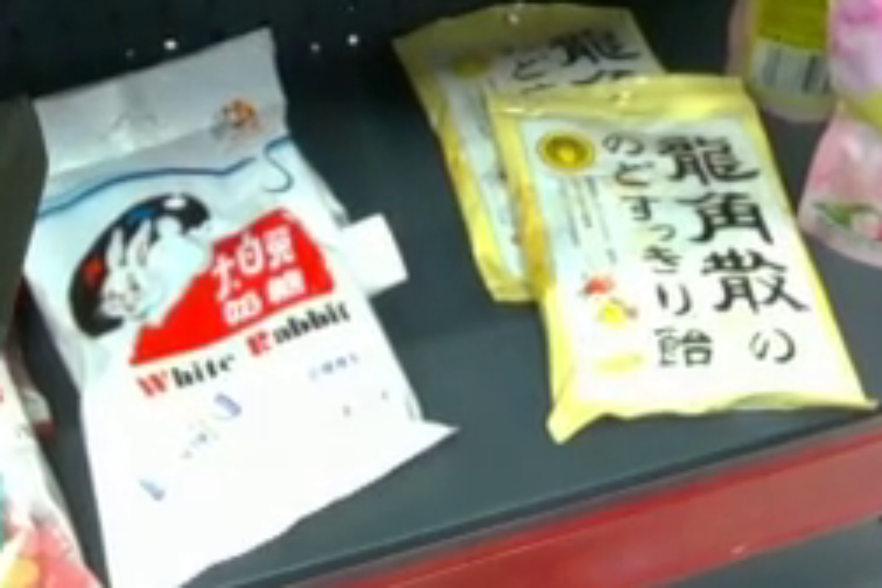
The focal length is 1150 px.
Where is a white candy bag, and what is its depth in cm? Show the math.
Location: (250, 404)
Endpoints: (67, 364), (341, 239)
Size in the image = √((341 - 67)² + (364 - 239)²) = 301 px
Real size ≈ 12.2 cm
Depth = focal length · real size / size in the image = 1150 · 12.2 / 301 = 46.6 cm
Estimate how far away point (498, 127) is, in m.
0.558
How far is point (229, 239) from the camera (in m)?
0.483
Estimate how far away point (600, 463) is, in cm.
46.2
